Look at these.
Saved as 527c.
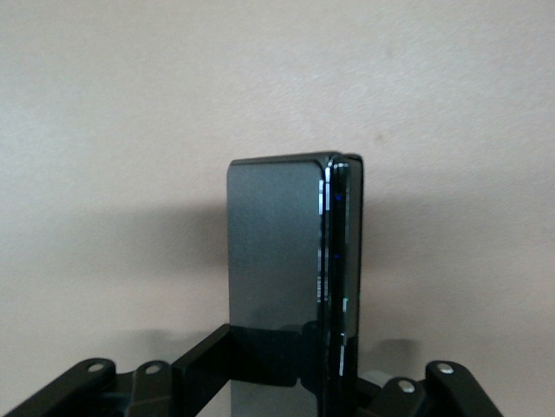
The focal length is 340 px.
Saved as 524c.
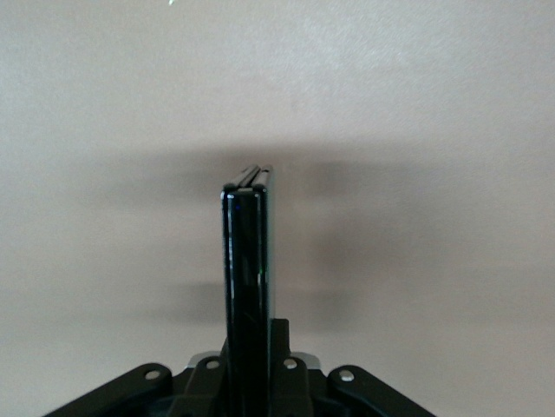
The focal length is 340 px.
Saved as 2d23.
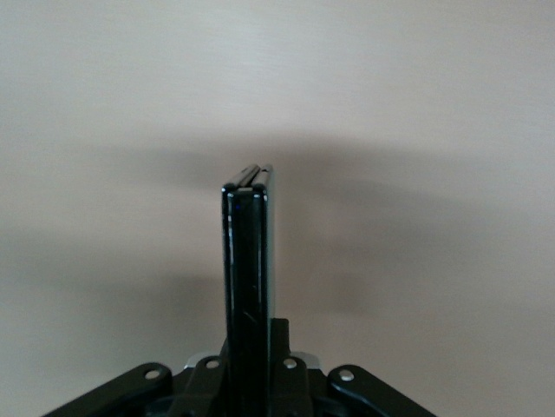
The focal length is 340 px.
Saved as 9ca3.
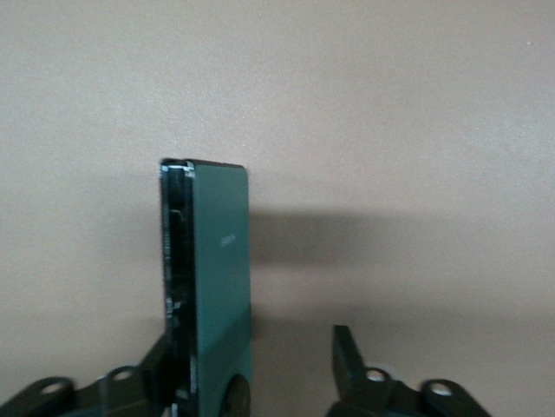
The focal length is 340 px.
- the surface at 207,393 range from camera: 12.4 cm
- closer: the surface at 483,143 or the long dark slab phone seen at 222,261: the long dark slab phone seen at 222,261
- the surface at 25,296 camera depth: 17.9 cm
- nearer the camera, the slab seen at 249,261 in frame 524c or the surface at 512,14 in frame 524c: the slab seen at 249,261 in frame 524c
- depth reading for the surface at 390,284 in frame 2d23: 21.3 cm
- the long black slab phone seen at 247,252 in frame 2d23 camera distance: 9.0 cm
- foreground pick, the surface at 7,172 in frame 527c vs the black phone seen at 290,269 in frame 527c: the black phone seen at 290,269 in frame 527c
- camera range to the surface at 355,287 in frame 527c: 9.3 cm
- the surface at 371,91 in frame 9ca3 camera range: 18.3 cm
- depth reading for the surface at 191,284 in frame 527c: 14.6 cm
